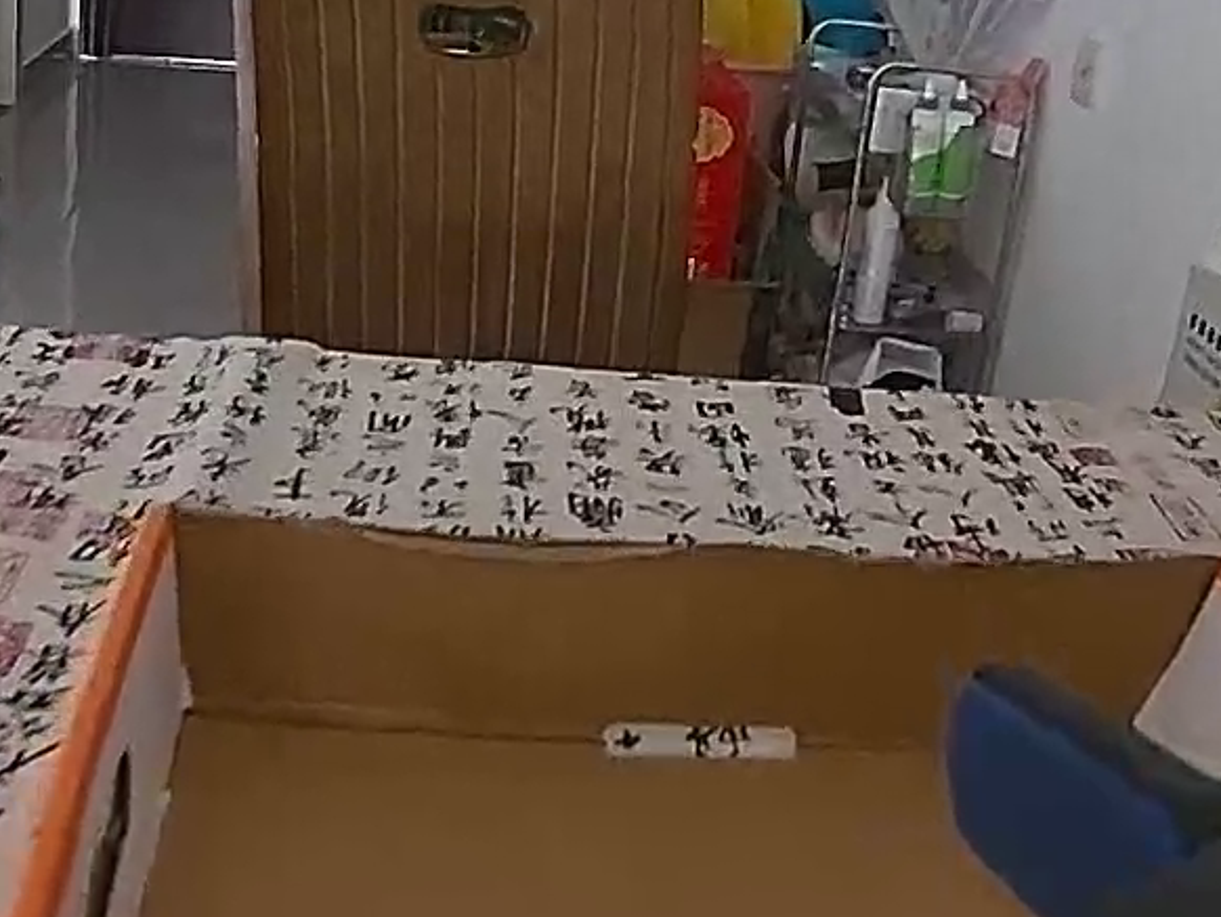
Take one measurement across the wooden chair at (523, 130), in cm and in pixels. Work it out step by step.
Real size ≈ 37.6 cm
Opposite edges: (239, 115), (696, 140)
Size in the image = √((696 − 239)² + (140 − 115)²) = 458 px
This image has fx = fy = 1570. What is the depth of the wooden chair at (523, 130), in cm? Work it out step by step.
Distance = focal length × real size / size in the image = 1570 × 37.6 / 458 = 128.9 cm
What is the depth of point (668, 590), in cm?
43.8
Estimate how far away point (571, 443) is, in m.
0.661
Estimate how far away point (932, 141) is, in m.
1.997
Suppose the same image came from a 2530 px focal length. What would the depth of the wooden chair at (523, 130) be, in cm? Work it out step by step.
Distance = focal length × real size / size in the image = 2530 × 37.6 / 458 = 207.7 cm
